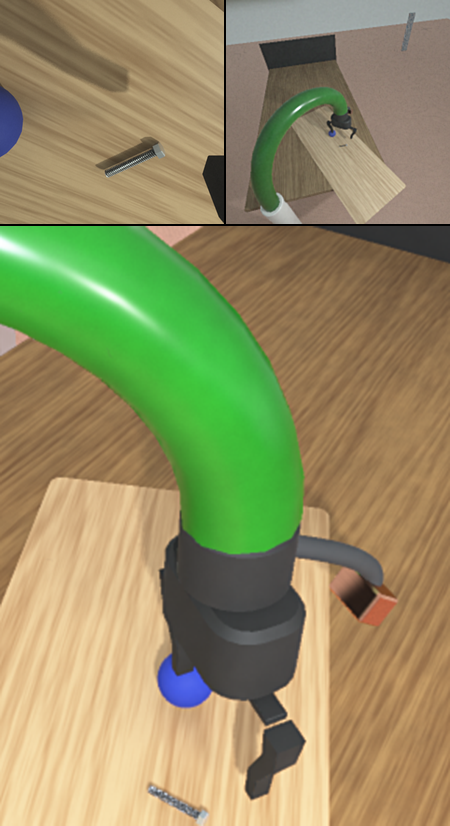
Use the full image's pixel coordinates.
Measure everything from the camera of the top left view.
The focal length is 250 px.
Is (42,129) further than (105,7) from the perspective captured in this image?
Yes

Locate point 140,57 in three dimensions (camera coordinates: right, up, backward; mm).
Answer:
(15, 29, -133)

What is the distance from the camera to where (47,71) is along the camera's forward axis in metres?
0.138

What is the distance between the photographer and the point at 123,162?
6.77 inches

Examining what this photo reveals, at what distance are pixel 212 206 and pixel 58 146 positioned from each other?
136mm

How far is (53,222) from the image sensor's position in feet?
0.713

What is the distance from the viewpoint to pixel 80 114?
0.154 metres

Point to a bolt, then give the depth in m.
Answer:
(137, 160), 0.167 m

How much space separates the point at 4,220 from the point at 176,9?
0.212 meters

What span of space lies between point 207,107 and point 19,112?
0.355 feet

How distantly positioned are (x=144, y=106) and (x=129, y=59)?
3.2 cm

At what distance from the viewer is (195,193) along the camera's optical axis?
195mm

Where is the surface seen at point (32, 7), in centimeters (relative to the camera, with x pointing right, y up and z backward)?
(-3.8, 5.0, -11.9)

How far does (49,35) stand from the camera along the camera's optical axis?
0.127 m

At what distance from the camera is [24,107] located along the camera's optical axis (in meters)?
0.151

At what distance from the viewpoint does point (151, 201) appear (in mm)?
201
